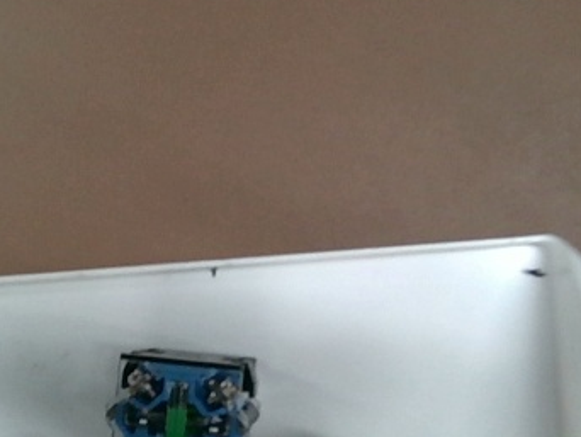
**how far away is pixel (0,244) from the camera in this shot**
It's 41.6 centimetres away.

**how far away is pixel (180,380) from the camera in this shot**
It's 17.9 centimetres away.

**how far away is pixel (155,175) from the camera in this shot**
It's 41.2 centimetres away.

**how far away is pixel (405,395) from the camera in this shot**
It's 20.1 centimetres away.

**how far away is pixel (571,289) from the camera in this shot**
It's 19.7 centimetres away.

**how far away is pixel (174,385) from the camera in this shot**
It's 17.9 centimetres away.

